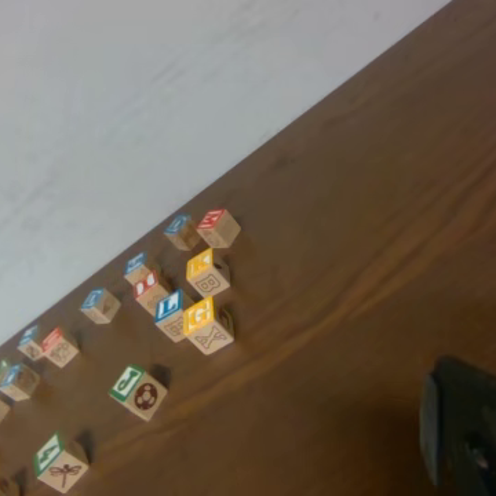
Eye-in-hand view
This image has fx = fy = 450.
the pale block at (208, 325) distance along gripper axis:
22.4 centimetres
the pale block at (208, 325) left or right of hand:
right
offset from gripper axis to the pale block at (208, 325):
right: 1.5 centimetres, down: 13.3 centimetres
